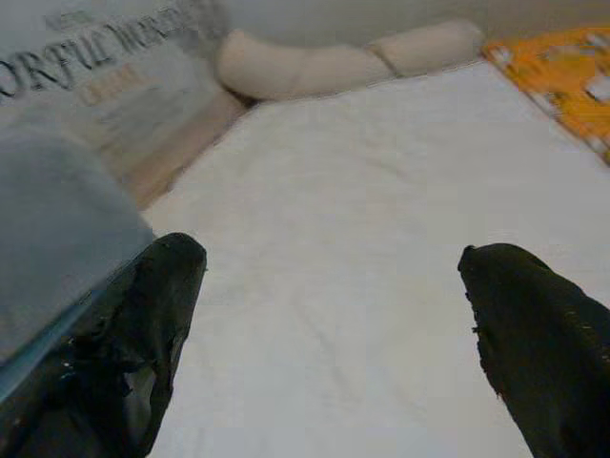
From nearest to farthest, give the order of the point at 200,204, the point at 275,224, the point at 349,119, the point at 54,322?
1. the point at 54,322
2. the point at 275,224
3. the point at 200,204
4. the point at 349,119

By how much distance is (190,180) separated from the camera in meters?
0.806

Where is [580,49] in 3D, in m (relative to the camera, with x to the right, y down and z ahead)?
(0.620, -0.400, 0.862)

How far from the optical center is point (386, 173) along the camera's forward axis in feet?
2.087

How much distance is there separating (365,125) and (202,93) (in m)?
0.470

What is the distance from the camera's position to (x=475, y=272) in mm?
96

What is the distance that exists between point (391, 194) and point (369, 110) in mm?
399

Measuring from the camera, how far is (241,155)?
86.4cm

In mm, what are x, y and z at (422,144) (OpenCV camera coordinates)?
(215, -150, 695)

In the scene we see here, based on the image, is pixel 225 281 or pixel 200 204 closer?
pixel 225 281

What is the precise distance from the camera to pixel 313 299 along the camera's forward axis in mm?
431

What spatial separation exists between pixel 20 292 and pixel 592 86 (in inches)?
36.59

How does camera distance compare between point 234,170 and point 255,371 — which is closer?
point 255,371

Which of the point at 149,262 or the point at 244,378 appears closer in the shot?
the point at 149,262

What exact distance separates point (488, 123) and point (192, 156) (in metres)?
0.634

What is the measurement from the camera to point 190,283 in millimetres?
93

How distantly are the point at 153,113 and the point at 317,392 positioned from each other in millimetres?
745

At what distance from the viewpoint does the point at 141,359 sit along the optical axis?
6.6cm

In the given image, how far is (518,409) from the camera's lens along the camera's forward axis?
3.09 inches

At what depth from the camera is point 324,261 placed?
0.482m

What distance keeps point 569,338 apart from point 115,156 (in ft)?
2.664

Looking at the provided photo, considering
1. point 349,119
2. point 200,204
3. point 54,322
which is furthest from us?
point 349,119

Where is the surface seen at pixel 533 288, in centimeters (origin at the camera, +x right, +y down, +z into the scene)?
(4.5, 1.2, 7.5)
